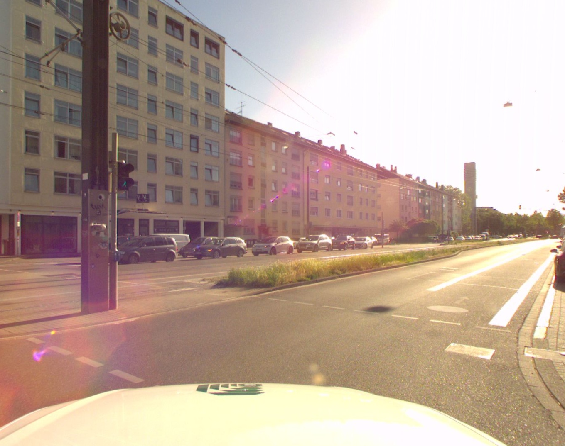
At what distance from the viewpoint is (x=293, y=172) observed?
6054cm

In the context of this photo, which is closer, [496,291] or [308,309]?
[308,309]

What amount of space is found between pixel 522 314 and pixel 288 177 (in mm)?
51548

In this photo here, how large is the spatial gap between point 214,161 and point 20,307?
38.6m

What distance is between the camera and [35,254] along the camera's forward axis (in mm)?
27108

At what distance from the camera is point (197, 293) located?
963cm

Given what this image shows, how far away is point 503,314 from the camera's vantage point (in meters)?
8.40

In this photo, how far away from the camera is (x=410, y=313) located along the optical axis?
26.3ft

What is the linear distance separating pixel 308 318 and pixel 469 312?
133 inches

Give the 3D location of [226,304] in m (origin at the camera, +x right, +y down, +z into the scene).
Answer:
(-1.20, 1.65, 8.13)

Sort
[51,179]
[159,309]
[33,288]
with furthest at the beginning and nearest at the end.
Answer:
[51,179] → [33,288] → [159,309]

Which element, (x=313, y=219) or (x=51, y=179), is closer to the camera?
(x=51, y=179)

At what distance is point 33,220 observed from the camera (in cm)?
2804

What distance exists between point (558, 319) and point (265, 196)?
1862 inches

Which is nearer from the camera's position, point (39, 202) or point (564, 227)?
point (39, 202)

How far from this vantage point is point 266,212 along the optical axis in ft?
178

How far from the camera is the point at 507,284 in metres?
13.7

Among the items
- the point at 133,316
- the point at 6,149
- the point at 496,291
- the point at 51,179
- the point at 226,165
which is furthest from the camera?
the point at 226,165

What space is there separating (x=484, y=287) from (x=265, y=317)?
27.0 feet

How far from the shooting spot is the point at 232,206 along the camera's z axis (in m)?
48.6

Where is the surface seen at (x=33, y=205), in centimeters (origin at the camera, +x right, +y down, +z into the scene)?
(-1873, -132, 2782)

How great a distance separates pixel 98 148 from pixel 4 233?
1070 inches

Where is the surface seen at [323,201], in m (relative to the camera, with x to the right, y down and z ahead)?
(6.13, -3.56, 67.97)
